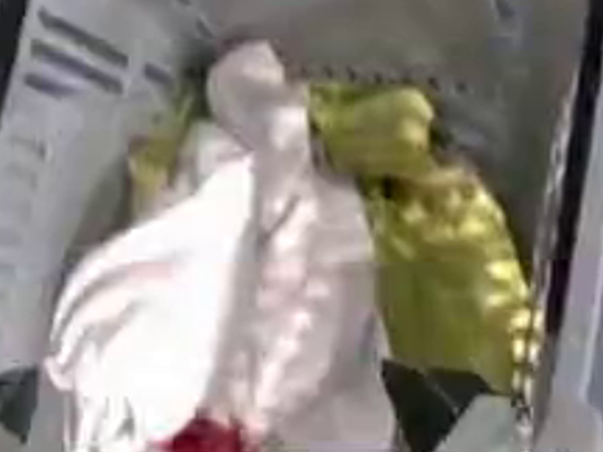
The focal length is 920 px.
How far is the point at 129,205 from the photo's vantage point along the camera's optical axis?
0.561m

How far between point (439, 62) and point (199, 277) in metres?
0.179

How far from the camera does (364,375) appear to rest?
54.3 cm

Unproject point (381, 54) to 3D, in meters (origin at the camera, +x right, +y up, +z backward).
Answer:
(0.043, 0.098, -0.531)

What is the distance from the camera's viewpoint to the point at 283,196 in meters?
0.529

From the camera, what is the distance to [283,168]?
53.2cm

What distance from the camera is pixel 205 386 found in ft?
1.701

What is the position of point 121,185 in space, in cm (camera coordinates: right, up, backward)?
(-11.1, 2.5, -55.6)

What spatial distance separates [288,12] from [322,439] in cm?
24.3

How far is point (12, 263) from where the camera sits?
467mm

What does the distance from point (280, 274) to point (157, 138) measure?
0.119 metres

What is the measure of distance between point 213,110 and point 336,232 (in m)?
0.109

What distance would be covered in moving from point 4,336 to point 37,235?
0.056 meters

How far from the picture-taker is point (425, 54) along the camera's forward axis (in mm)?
518

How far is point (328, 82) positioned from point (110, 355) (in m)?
0.218

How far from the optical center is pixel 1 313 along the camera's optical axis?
1.520 ft

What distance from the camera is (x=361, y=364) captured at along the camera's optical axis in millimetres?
543

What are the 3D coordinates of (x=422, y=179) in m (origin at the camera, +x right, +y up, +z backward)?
(0.068, 0.027, -0.551)
